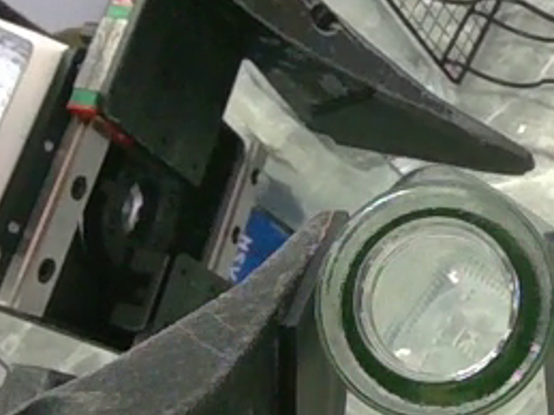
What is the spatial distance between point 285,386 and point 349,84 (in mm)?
168

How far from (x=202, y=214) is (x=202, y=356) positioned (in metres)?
0.19

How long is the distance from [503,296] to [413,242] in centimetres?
1.4

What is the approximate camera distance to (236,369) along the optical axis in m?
0.09

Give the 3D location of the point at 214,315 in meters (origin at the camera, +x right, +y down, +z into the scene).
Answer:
(-0.006, 0.012, 0.107)

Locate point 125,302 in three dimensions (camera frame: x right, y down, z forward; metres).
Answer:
(-0.037, 0.024, 0.258)

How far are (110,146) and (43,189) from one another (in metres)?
0.03

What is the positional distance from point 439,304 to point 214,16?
0.476 ft

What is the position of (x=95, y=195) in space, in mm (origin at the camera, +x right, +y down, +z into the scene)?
(-41, -3, 235)

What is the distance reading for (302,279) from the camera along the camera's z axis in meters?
0.12

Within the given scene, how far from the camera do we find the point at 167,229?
265mm

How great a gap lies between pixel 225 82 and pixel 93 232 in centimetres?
5.4

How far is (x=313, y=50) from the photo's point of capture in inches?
9.84

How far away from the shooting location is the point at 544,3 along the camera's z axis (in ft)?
2.06

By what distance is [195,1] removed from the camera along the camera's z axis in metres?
0.24

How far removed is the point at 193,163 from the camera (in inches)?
10.08

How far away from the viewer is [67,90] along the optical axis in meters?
0.21

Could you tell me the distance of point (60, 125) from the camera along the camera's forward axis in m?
0.21
